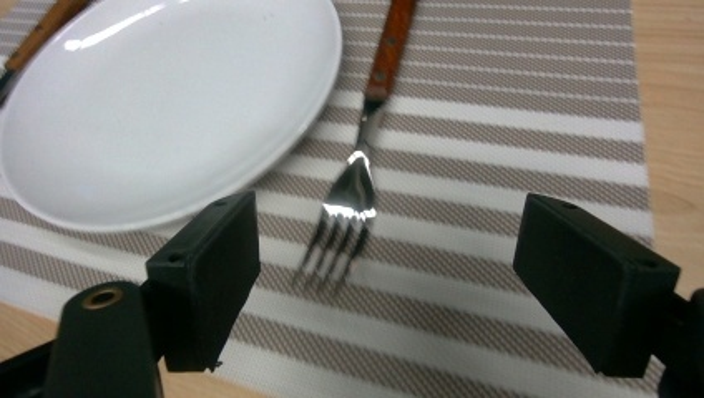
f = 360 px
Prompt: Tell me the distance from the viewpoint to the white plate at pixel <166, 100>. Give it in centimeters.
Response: 21.2 cm

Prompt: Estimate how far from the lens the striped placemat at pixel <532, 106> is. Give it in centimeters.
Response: 17.5 cm

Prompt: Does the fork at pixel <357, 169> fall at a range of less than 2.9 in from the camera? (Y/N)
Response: N

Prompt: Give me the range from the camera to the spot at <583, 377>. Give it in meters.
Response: 0.123 m

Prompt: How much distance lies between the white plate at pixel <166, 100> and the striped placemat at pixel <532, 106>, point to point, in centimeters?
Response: 20.1 cm

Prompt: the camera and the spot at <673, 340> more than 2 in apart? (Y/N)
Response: Y

